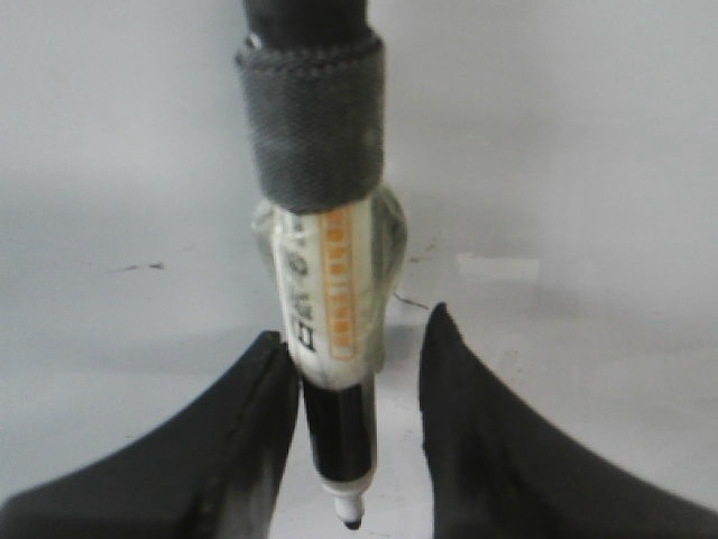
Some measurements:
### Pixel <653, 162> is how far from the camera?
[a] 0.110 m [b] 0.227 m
[a]

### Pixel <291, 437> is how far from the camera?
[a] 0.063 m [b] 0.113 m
[b]

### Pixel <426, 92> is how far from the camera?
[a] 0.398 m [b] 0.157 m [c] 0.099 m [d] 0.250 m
[c]

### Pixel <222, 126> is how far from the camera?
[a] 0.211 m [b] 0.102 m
[b]

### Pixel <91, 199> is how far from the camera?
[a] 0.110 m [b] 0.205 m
[a]

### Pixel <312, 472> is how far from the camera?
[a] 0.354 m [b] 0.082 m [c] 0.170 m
[c]

